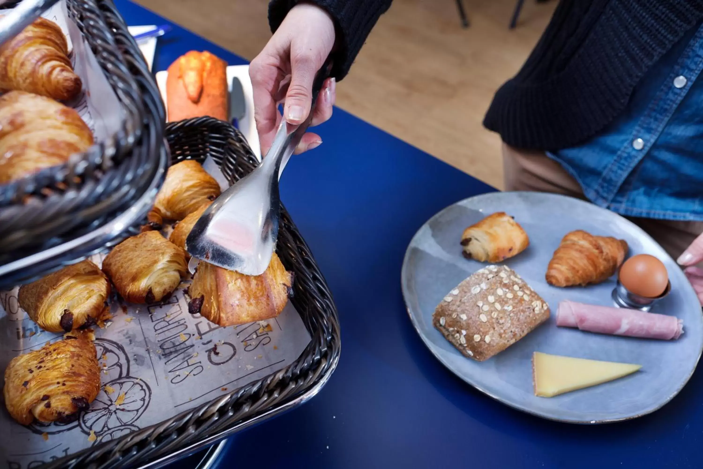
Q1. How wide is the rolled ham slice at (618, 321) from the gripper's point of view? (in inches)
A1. That'd be about 0.8 in.

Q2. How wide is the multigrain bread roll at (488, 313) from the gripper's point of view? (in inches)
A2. That'd be about 2.7 in.

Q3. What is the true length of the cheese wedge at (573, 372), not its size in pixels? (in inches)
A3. 3.4 in or so.

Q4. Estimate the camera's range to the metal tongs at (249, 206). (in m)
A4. 0.509 m from the camera.

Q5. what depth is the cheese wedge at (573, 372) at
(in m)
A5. About 0.578 m.

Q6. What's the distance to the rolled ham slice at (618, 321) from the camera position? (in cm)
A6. Estimated at 60.9 cm.

